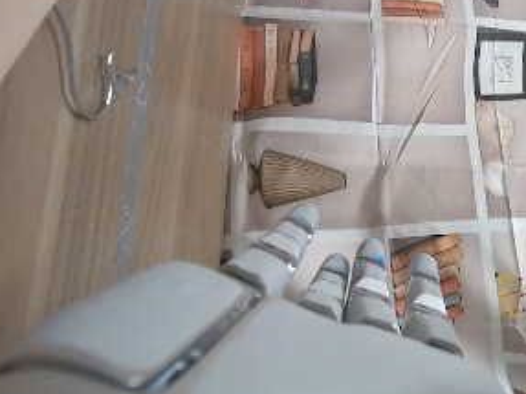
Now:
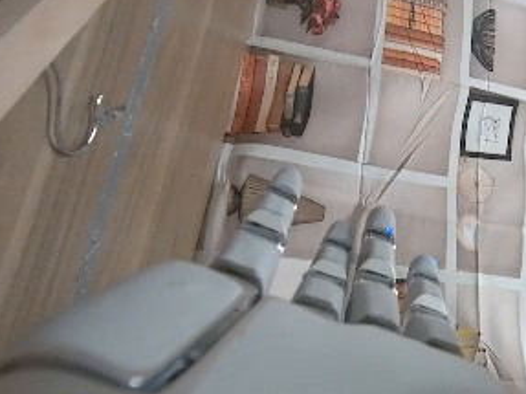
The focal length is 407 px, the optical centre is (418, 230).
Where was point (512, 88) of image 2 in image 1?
[520, 22]
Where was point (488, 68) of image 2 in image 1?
[493, 5]
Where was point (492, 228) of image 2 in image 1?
[519, 170]
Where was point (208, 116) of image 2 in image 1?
[215, 95]
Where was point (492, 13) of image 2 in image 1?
out of view
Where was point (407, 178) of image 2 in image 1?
[425, 132]
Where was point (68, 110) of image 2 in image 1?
[80, 69]
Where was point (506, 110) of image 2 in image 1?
[517, 46]
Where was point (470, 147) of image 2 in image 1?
[485, 90]
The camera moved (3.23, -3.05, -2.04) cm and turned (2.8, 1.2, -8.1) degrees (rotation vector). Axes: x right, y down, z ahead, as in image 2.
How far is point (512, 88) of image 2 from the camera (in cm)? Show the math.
Same point in image 1: (520, 22)
Lens distortion: small, but non-square pixels can throw off triangulation
Estimated depth ~ 73.7 cm
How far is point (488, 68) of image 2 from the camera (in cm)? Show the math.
Same point in image 1: (493, 5)
Lens distortion: small, but non-square pixels can throw off triangulation
Estimated depth ~ 72.9 cm
